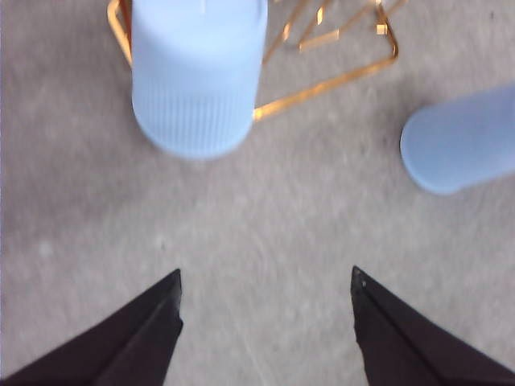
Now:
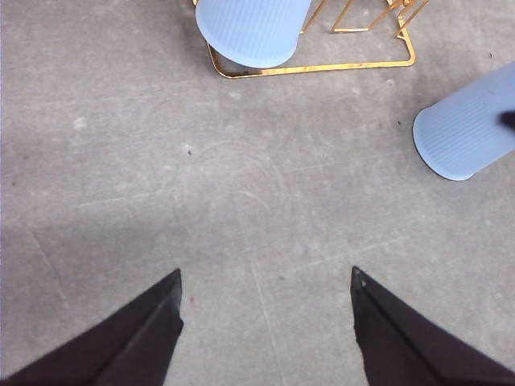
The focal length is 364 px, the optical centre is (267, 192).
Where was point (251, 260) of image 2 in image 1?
[244, 340]
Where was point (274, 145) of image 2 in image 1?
[250, 210]
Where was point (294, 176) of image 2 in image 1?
[276, 239]
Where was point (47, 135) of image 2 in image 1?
[17, 272]
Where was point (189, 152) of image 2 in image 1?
[162, 245]
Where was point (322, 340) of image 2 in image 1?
out of view
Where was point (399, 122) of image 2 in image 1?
[384, 140]
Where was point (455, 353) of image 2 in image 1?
on the gripper
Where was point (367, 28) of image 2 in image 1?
[340, 29]
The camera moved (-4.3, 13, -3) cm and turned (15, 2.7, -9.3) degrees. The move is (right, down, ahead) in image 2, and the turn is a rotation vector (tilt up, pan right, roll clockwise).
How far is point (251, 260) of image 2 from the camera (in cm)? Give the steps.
Same point in image 1: (244, 340)
Lens distortion: small
With the camera's turn undone = (244, 340) rotated by (-15, -2.7, 9.3) degrees = (185, 460)
Disparity in y = 460 - 260 = 200 px
Pixels from centre = 460 - 192 = 268 px
Depth = (focal length · move down - pixels from centre · move ahead) / disparity = (364 · 13 - 268 · (-3)) / 200 = (4732 - (-804)) / 200 = 5536 / 200 = 27.7 cm
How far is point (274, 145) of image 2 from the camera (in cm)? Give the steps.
Same point in image 1: (250, 210)
Lens distortion: small
With the camera's turn undone = (250, 210) rotated by (-15, -2.7, 9.3) degrees = (221, 304)
Disparity in y = 304 - 145 = 159 px
Pixels from centre = 304 - 192 = 112 px
Depth = (focal length · move down - pixels from centre · move ahead) / disparity = (364 · 13 - 112 · (-3)) / 159 = (4732 - (-336)) / 159 = 5068 / 159 = 31.9 cm
